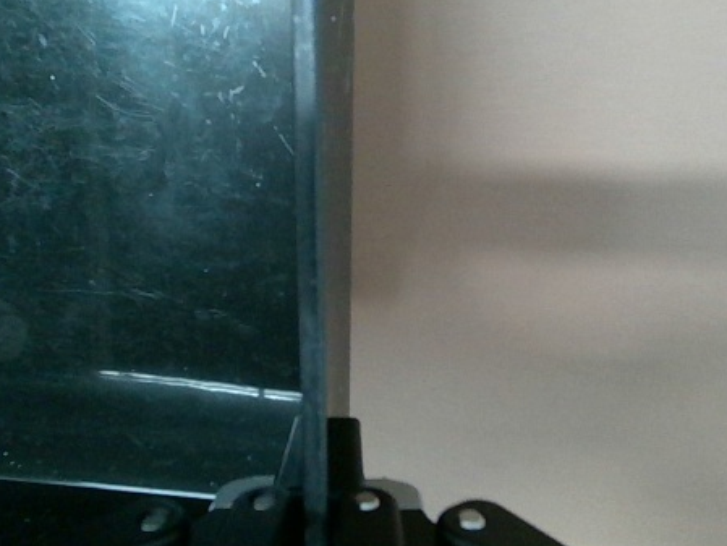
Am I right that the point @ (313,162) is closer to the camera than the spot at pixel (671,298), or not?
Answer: yes
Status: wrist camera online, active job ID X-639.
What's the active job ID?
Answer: X-639
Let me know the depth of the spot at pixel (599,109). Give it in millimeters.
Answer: roughly 219 mm
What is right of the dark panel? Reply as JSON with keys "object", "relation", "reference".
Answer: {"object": "beige surface", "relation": "right of", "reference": "dark panel"}
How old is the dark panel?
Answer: Can't tell from the photo.
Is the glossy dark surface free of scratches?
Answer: No, it's scratched.
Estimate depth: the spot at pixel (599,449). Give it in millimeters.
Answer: roughly 260 mm
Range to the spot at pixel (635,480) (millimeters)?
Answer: roughly 263 mm
